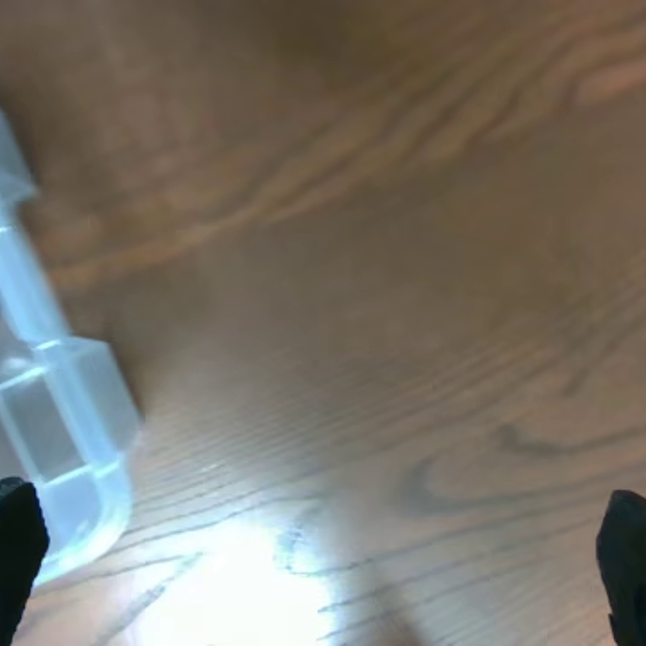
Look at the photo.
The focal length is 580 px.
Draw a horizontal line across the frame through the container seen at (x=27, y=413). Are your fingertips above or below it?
below

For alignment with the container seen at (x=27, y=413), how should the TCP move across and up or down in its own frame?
left 6.9 inches / down 5.1 inches

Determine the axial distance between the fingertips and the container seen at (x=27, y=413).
around 9.0 inches

